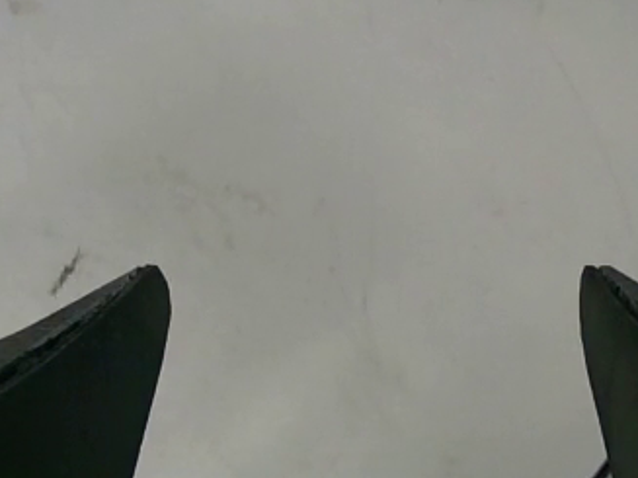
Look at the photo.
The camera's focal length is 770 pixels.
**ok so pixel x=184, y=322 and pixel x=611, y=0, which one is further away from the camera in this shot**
pixel x=611, y=0

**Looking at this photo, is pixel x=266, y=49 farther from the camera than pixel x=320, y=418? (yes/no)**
yes

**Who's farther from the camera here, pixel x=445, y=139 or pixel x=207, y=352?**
pixel x=445, y=139

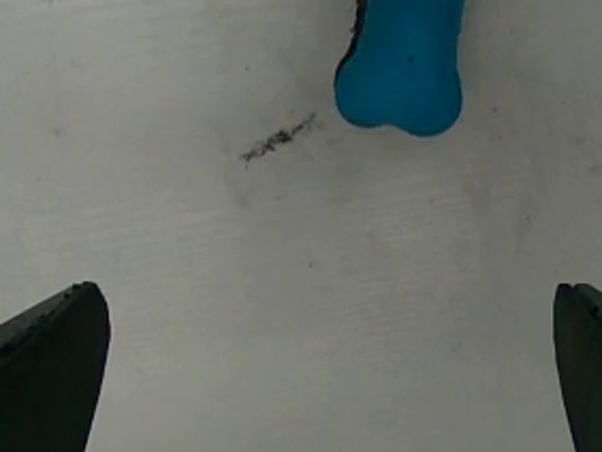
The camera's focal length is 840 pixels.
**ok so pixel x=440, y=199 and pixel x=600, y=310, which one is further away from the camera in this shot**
pixel x=440, y=199

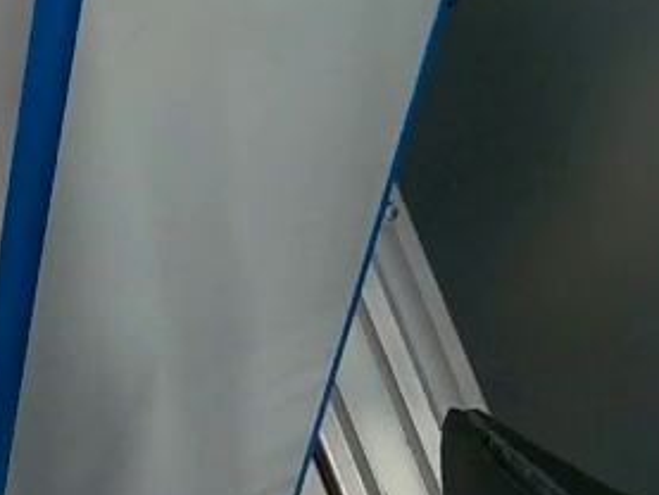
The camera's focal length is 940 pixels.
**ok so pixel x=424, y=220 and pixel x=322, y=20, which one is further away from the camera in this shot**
pixel x=424, y=220

